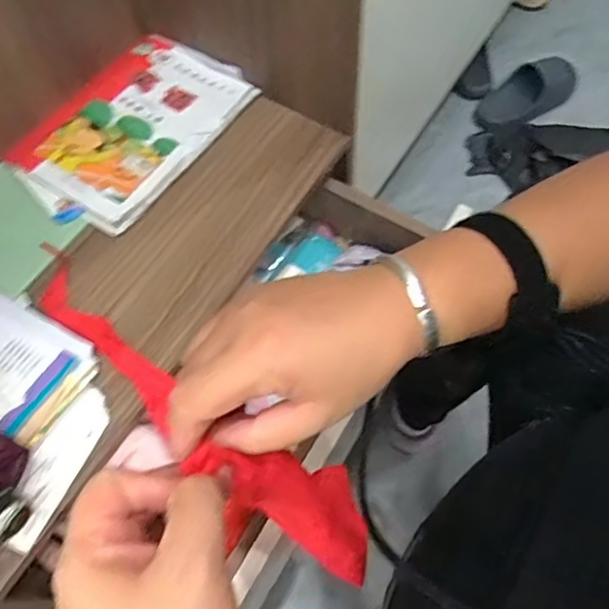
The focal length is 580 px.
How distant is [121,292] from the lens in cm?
64.5

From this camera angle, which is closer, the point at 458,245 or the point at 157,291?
the point at 458,245

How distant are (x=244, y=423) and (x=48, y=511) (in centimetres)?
33.1

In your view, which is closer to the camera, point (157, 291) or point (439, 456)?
point (157, 291)

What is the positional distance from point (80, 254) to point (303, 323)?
0.47 m

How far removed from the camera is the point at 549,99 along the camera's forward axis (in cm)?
123.6

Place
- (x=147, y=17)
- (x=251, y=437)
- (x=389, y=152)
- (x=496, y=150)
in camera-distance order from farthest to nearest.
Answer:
(x=496, y=150) → (x=389, y=152) → (x=147, y=17) → (x=251, y=437)

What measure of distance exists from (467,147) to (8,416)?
39.08 inches

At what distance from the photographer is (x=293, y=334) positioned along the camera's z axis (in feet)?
0.87

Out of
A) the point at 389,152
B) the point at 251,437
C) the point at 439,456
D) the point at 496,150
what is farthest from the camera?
the point at 496,150

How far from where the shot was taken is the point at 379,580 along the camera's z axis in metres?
0.88

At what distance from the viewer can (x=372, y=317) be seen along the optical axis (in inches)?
11.09

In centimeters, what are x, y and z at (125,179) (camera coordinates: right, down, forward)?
(-20.7, -14.7, 70.2)

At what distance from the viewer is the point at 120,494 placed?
278mm

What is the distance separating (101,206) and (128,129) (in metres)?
0.11

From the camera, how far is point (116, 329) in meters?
0.62

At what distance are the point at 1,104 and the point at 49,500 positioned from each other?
1.493ft

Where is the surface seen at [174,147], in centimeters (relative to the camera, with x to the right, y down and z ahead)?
(-15.5, -19.0, 71.7)

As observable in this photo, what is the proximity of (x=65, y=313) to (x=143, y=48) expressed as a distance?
384mm

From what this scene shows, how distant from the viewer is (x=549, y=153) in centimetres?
113.7

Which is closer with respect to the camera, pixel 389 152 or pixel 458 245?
pixel 458 245

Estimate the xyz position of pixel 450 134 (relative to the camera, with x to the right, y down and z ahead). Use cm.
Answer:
(31.5, -36.6, 121.5)

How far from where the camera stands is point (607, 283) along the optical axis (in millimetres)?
325
